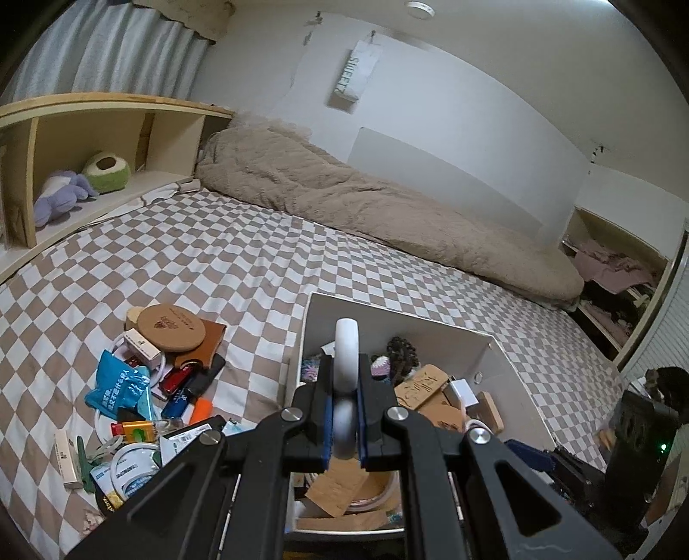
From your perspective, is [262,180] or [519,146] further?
[519,146]

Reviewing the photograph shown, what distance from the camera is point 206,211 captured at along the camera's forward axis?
0.653 metres

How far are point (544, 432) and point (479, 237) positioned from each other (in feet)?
2.916

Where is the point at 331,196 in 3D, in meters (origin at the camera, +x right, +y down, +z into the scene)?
(-0.036, -0.356, 0.909)

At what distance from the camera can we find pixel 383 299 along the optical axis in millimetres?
602

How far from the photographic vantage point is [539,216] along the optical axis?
1187mm

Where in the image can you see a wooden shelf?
(86, 142)

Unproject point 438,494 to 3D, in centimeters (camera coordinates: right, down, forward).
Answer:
(2.2, 4.6, 4.5)

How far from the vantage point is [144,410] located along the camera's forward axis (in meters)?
0.196

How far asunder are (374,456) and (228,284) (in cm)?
45.0

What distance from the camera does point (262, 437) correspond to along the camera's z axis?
6.6cm

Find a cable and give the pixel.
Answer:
[113,470]

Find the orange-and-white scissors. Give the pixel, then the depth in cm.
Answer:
[346, 344], 10.1 cm

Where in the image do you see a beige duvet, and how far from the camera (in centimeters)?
(366, 202), 93.9 centimeters

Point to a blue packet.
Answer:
[118,387]

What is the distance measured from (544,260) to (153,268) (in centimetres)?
151.4

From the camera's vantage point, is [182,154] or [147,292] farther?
[182,154]

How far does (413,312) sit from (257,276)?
0.354 meters

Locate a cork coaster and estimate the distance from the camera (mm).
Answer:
(170, 325), 288 mm

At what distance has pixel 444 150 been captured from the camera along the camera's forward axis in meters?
1.053

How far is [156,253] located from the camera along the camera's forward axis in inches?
16.88

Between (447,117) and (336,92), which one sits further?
(447,117)

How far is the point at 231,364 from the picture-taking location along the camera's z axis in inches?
12.59
